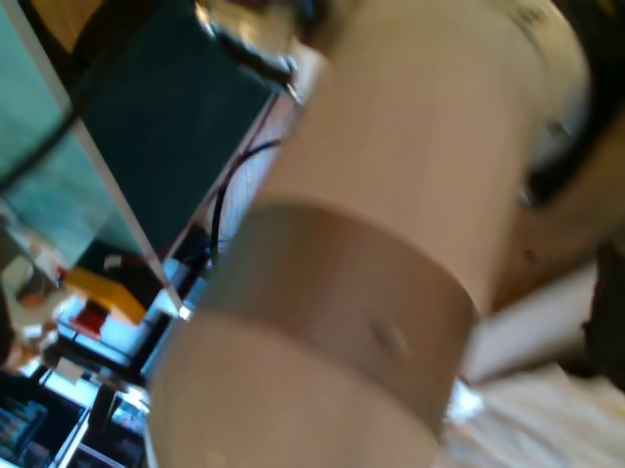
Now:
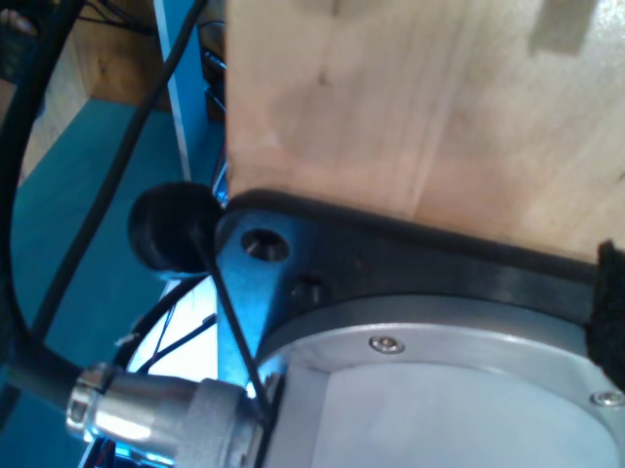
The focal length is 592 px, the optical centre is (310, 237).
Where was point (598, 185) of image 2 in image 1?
out of view
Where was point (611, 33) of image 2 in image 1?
out of view
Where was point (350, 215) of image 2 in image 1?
out of view
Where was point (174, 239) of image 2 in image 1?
out of view
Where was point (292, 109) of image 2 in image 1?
out of view
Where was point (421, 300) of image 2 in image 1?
out of view
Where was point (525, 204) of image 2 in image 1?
out of view
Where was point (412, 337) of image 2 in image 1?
out of view
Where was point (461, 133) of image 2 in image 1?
out of view
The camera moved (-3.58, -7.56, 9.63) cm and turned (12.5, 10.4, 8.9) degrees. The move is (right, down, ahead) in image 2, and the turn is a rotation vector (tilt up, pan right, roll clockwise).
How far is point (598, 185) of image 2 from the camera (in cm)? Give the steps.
In image 1: out of view, so can't triangulate
Depth by eye ≈ 11.3 cm
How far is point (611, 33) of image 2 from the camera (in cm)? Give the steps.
In image 1: out of view, so can't triangulate
Depth by eye ≈ 9.2 cm
